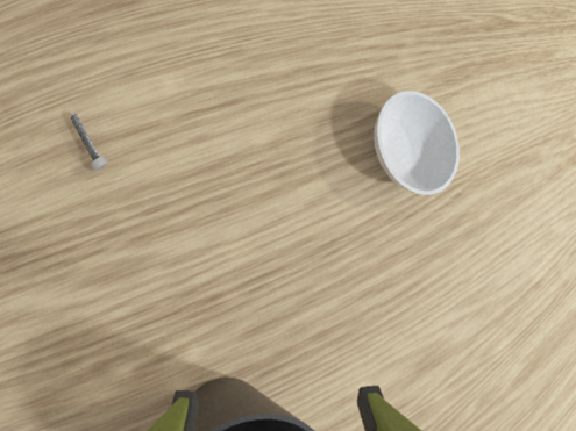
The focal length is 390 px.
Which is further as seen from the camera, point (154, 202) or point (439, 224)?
point (439, 224)

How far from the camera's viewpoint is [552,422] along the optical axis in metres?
0.398

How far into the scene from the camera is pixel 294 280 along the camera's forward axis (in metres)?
0.282

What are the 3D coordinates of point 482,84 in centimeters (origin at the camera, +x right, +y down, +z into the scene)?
(21.5, -14.3, 37.0)

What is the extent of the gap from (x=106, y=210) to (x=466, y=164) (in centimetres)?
32.0

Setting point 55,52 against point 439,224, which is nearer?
point 55,52

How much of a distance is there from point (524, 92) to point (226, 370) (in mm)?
448

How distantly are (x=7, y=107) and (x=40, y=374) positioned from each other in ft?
0.636

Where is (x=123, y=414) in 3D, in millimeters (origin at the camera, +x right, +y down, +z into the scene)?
(-115, 143, 233)

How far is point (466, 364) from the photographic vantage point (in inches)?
13.28

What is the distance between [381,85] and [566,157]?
312mm

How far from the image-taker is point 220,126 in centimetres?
27.1

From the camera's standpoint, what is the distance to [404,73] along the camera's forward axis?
0.332 m

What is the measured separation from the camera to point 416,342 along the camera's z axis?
31.7cm

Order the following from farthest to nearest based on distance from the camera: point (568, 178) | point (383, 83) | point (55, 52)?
point (568, 178)
point (383, 83)
point (55, 52)

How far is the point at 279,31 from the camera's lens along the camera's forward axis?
292 millimetres

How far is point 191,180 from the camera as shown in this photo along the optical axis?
0.261m

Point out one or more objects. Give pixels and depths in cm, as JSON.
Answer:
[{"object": "bowl", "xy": [417, 143], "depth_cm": 32.4}, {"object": "bolt", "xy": [89, 145], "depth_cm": 23.1}]
